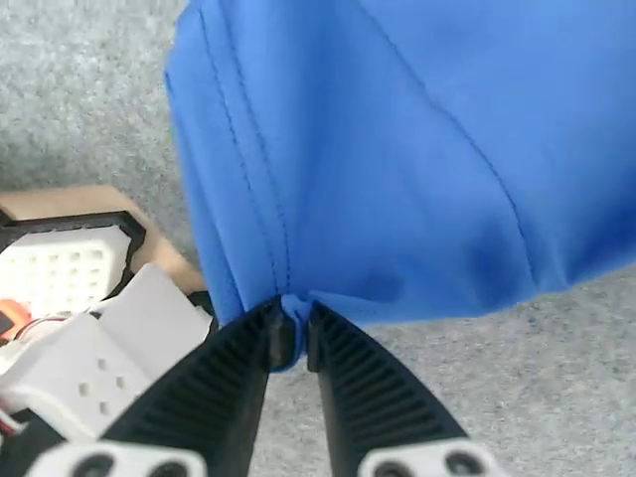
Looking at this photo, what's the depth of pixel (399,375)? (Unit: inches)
About 3.9 inches.
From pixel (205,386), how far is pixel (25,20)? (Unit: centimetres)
I'd say 16.0 centimetres.
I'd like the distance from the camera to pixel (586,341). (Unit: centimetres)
Roughly 23.0 centimetres.
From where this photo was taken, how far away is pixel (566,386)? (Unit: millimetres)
It's about 245 millimetres away.
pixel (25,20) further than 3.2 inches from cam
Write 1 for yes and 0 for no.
1
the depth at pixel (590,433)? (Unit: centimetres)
Its depth is about 26.3 centimetres.
